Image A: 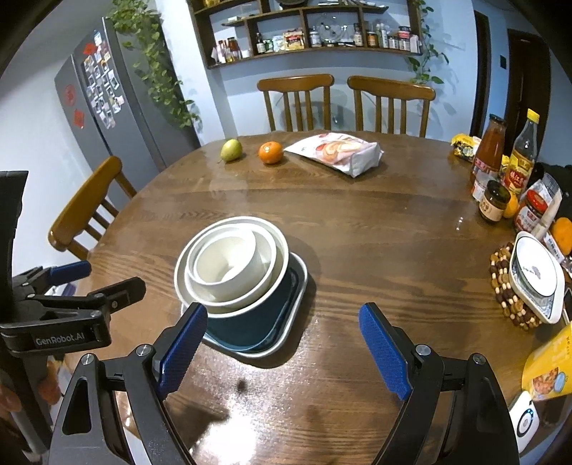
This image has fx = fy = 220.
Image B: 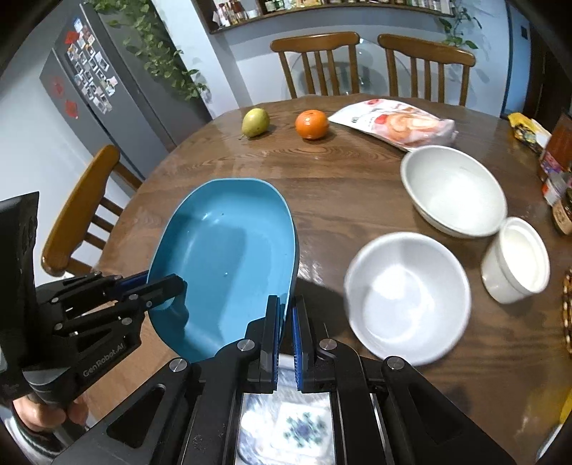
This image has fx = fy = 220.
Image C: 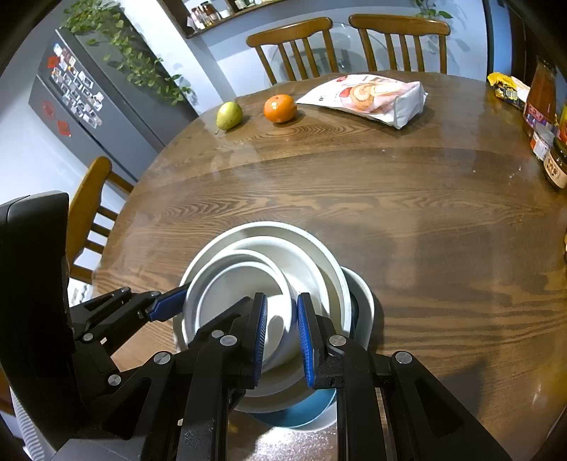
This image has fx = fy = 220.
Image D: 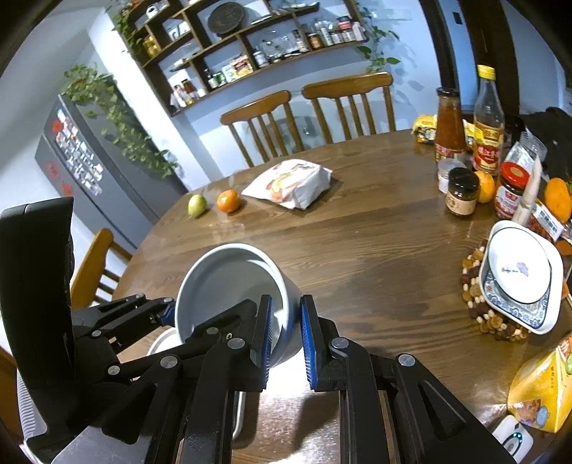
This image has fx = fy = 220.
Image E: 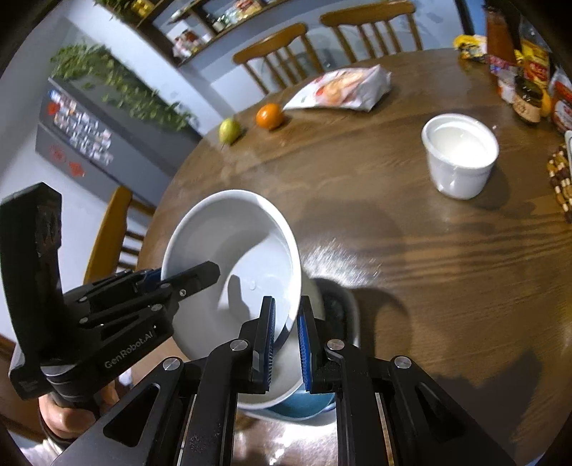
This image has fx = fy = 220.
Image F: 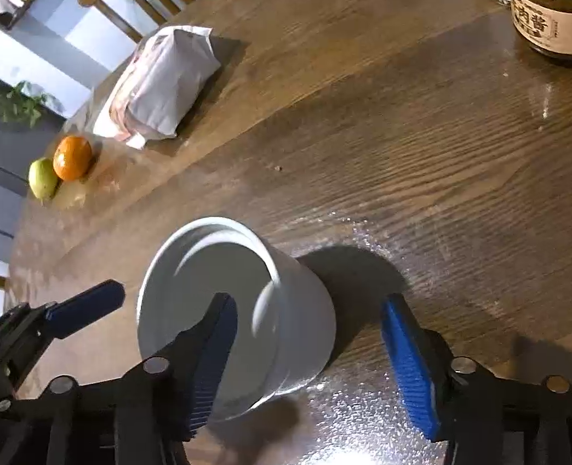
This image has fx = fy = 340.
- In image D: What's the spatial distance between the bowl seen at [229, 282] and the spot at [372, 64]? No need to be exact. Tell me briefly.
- ~1.36 meters
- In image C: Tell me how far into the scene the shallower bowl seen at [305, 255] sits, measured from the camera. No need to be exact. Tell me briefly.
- Its depth is about 0.14 meters.
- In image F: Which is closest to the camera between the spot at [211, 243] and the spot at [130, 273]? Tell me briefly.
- The spot at [211, 243] is closer to the camera.
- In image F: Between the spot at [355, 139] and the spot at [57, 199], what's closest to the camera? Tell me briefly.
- The spot at [355, 139] is closest.
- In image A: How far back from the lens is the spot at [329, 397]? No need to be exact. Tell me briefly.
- I'd estimate 0.19 meters.
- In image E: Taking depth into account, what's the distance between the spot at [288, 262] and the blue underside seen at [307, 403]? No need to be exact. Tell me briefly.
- Around 0.13 meters.
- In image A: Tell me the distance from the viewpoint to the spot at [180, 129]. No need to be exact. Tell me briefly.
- It's about 1.23 meters away.
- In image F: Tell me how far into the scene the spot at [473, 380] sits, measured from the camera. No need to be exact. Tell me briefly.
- Looks like 0.07 meters.
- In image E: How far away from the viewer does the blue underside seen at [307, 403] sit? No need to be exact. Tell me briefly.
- Maybe 0.16 meters.
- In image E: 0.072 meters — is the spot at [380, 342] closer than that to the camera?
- No
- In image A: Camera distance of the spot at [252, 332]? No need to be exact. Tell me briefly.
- 0.22 meters, roughly.
